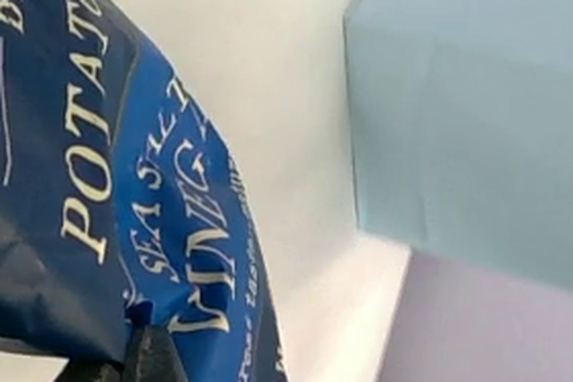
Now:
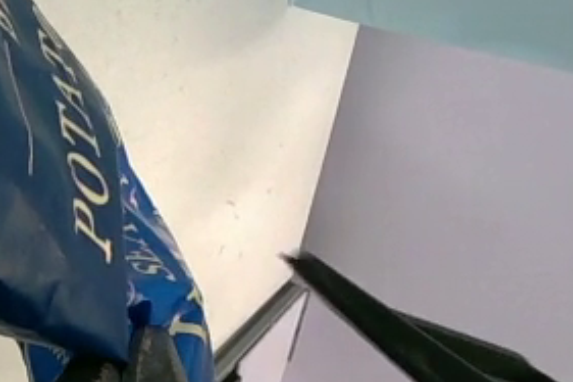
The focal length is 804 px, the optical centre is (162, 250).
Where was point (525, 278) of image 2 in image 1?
out of view
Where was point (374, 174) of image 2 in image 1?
[430, 358]
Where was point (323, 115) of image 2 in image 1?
[384, 310]
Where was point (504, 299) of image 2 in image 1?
out of view
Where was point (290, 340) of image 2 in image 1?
out of view
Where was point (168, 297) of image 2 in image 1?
on the gripper
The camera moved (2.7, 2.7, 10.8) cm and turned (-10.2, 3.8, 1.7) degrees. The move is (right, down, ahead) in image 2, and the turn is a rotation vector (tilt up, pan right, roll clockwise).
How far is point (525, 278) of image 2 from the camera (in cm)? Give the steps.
Same point in image 1: out of view, so can't triangulate
Depth by eye: about 76.9 cm
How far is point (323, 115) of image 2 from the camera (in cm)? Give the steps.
Same point in image 1: (384, 310)
Lens distortion: small
Without the rotation = (384, 310) rotated by (10.2, -3.8, -1.7) degrees = (328, 161)
Shift in y = 161 - 115 = 46 px
Pixels from centre = 161 - 250 = -89 px
Depth = (focal length * move down - pixels from centre * move ahead) / shift = (804 * 2.7 - (-89) * 10.8) / 46 = (2170.8 - (-961.2)) / 46 = 3132 / 46 = 68.1 cm
